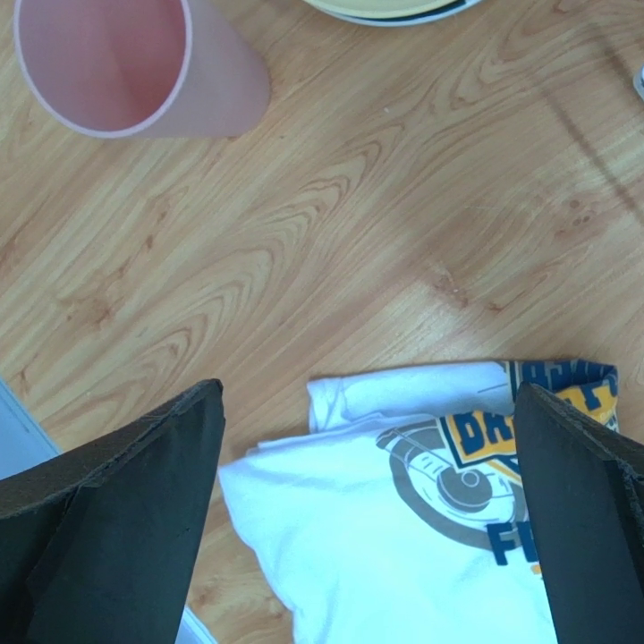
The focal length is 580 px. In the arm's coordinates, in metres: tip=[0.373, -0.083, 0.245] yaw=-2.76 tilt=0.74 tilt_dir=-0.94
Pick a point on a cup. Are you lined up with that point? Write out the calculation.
Cup: at (127, 60)
Going straight down, the gripper lands at: (450, 300)
Offset right in the image ≈ -0.177 m
Offset up in the image ≈ 0.136 m
Image right, in the arm's axes = (cos(yaw), sin(yaw)) = (cos(-2.76), sin(-2.76)) = (-0.928, -0.372)
Image up, in the arm's axes = (-sin(yaw), cos(yaw)) = (0.372, -0.928)
Move = offset right × image right + offset up × image up = -0.177 × (-0.928, -0.372) + 0.136 × (0.372, -0.928) = (0.215, -0.060) m
Goal = tip + move = (0.373, -0.083) + (0.215, -0.060) = (0.588, -0.143) m
Distance to move = √(0.215² + (-0.060)²) = 0.223 m
Lined up (within 0.02 m)? 0.223 ≥ 0.02, so no
